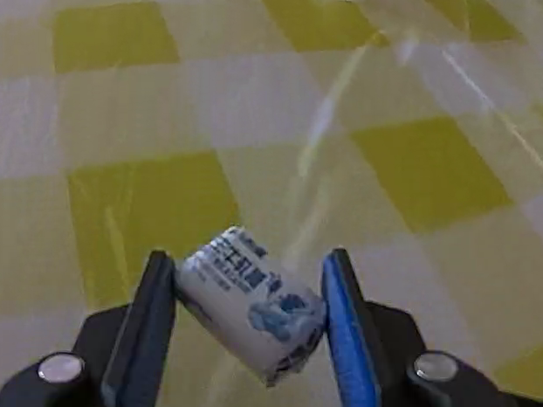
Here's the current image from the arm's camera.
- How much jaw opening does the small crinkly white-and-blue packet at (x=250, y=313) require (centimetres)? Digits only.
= 1.9
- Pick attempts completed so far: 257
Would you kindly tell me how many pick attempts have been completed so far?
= 257 pick attempts
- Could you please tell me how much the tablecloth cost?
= I can't tell from the photo.
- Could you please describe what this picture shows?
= A gripper holds a small white packet with blue markings between its two jaws, above a yellow-and-white checked tablecloth with a shiny surface.
